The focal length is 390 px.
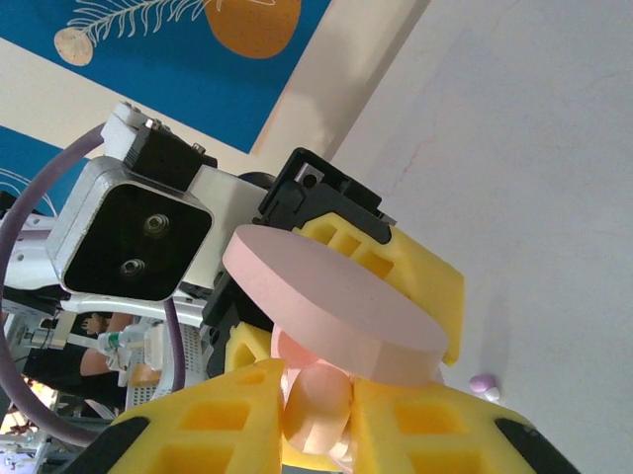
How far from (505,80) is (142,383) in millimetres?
1014

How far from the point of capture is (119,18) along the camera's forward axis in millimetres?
559

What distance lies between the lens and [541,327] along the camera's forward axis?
1.100 ft

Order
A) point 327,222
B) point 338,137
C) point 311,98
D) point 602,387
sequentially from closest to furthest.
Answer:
point 327,222
point 602,387
point 311,98
point 338,137

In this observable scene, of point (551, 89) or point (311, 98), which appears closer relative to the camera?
point (551, 89)

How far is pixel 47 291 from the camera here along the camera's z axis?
41.4 centimetres

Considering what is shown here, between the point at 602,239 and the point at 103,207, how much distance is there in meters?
0.364

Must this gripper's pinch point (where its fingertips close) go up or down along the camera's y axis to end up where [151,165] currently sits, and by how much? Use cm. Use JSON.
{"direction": "up", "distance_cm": 5.8}

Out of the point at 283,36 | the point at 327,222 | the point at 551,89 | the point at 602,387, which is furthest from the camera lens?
the point at 283,36

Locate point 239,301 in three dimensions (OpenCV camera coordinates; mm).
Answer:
(-30, 26, 156)

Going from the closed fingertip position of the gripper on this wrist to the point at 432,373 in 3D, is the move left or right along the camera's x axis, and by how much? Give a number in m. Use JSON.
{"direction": "right", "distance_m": 0.022}

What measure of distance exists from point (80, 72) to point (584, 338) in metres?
0.709

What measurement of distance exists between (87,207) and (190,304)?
1.178 ft

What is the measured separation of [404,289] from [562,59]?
42.5cm

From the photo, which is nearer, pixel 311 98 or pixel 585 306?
pixel 585 306

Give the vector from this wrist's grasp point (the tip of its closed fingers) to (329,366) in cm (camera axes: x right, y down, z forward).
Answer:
(0.2, -0.6, -1.1)

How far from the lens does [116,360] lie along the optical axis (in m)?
1.213

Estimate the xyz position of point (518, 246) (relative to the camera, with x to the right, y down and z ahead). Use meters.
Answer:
(0.198, 0.009, 0.375)

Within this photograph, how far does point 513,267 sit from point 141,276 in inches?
13.70

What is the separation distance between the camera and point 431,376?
0.249 ft

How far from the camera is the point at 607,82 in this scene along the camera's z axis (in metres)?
0.356

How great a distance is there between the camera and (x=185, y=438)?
2.29 inches

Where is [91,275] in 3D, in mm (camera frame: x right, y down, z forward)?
(-71, 12, 123)

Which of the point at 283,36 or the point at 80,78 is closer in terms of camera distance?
the point at 80,78

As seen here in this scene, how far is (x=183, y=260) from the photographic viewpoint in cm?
14.2

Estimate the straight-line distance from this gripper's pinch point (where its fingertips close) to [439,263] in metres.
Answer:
0.052

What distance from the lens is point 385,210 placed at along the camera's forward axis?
0.556 meters
